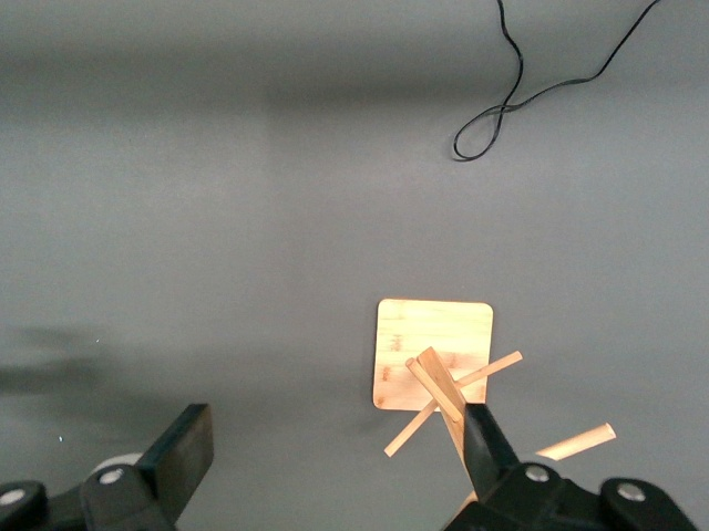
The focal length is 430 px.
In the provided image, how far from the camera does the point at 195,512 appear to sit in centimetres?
63.8

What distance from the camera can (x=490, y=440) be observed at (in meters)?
0.12

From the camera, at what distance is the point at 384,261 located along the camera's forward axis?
0.60 metres

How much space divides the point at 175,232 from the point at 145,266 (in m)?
0.06

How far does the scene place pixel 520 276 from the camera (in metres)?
0.60

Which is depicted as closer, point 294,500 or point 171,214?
point 171,214

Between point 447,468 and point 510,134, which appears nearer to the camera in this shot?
point 510,134

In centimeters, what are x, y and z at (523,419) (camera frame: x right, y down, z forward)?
(24.2, 22.4, 62.3)

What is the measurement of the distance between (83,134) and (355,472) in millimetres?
615

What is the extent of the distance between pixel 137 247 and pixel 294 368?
279 mm

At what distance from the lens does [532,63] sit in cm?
57.1

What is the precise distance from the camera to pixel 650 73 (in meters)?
0.57

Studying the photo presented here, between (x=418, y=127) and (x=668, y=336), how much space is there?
0.47 metres

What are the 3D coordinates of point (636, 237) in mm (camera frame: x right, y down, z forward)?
(391, -42, 596)

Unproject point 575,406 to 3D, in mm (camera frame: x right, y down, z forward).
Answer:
(318, 204, 621)

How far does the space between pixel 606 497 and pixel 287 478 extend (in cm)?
61.9

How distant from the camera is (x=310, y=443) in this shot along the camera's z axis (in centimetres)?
62.7

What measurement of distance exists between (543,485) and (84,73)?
0.70 meters

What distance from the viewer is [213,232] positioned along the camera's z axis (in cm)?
59.6

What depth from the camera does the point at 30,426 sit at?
0.62 meters
